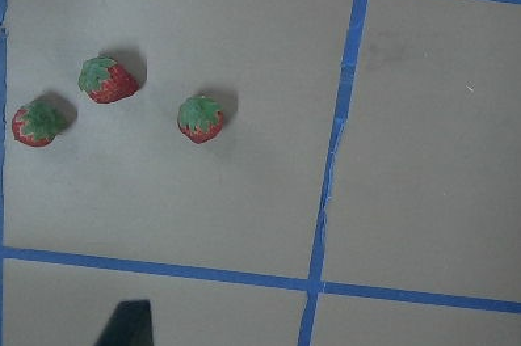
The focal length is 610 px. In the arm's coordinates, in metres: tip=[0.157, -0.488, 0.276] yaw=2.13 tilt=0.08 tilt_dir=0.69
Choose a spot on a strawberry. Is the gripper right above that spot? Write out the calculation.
Strawberry: at (106, 83)
Where the gripper would land: (304, 101)
Offset right in the picture ≈ -0.130 m
Offset up in the picture ≈ 0.021 m
Picture right, in the arm's axes = (cos(yaw), sin(yaw)) = (cos(2.13), sin(2.13)) = (-0.531, 0.848)
Picture up, in the arm's axes = (-sin(yaw), cos(yaw)) = (-0.848, -0.531)
Move = offset right × picture right + offset up × picture up = -0.130 × (-0.531, 0.848) + 0.021 × (-0.848, -0.531) = (0.051, -0.121) m
New position = tip + move = (0.157, -0.488) + (0.051, -0.121) = (0.208, -0.609) m
Distance to move = √(0.051² + (-0.121)²) = 0.131 m
Lined up (within 0.02 m)? 0.131 ≥ 0.02, so no
